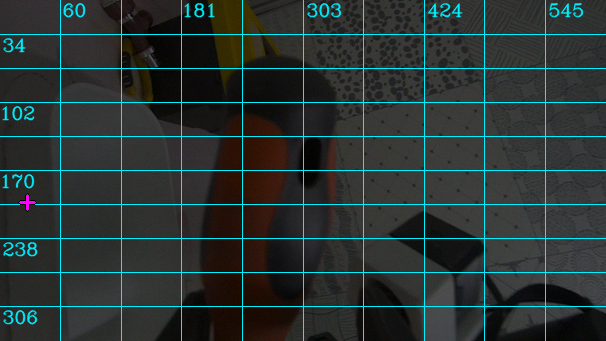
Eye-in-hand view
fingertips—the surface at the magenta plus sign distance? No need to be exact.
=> Roughly 25 centimeters.
